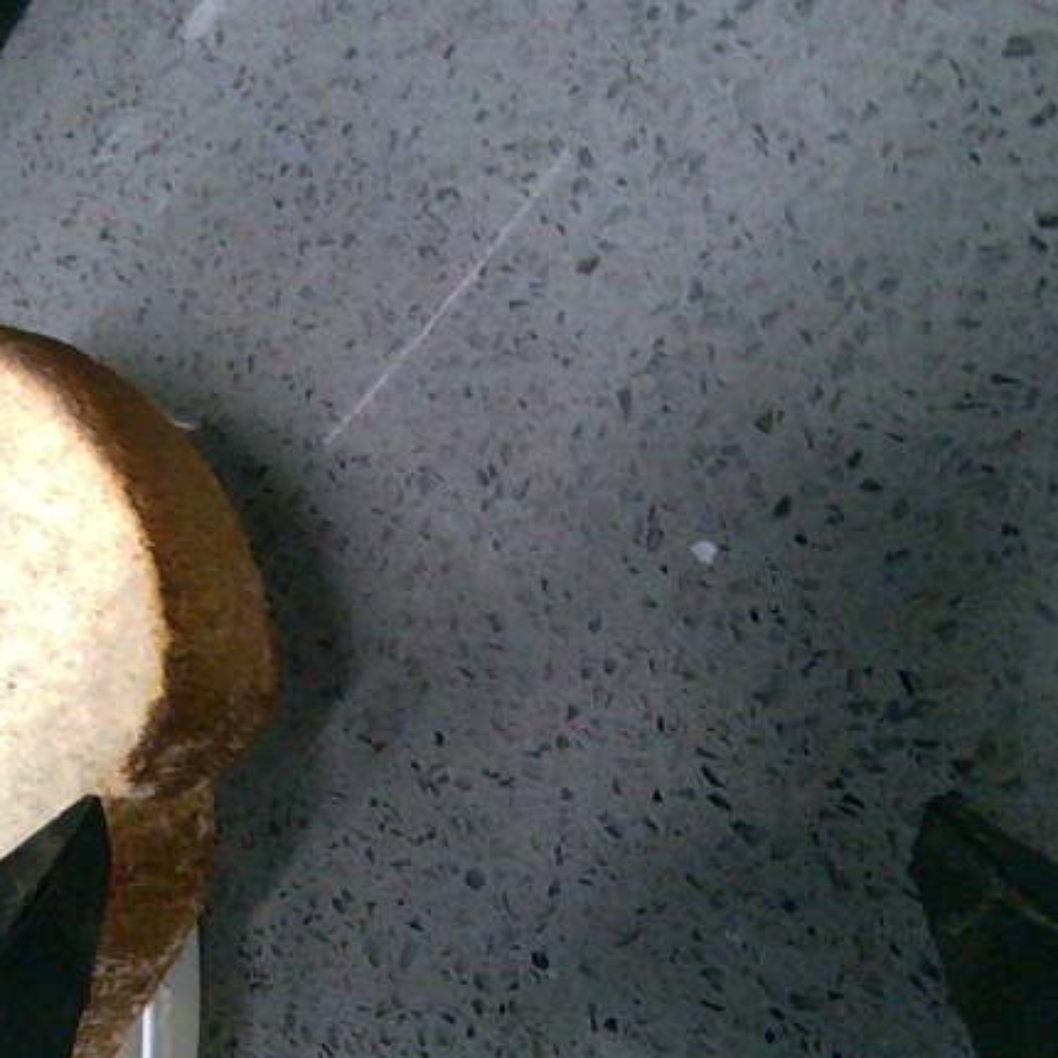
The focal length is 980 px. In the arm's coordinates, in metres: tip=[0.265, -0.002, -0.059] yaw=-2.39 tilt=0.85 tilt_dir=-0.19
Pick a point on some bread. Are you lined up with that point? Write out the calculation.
Bread: pixel (30, 628)
Spot straight below the gripper: (596, 805)
Error right in the picture ≈ -0.063 m
Error up in the picture ≈ 0.021 m
Picture right, in the arm's axes = (cos(yaw), sin(yaw)) = (cos(-2.39), sin(-2.39)) = (-0.731, -0.683)
Picture up, in the arm's axes = (-sin(yaw), cos(yaw)) = (0.683, -0.731)
Move = error right × picture right + error up × picture up = -0.063 × (-0.731, -0.683) + 0.021 × (0.683, -0.731) = (0.060, 0.028) m
Target = tip + move = (0.265, -0.002) + (0.060, 0.028) = (0.325, 0.026) m
Distance to move = √(0.060² + 0.028²) = 0.066 m
Lined up (within 0.02 m)? 0.066 ≥ 0.02, so no
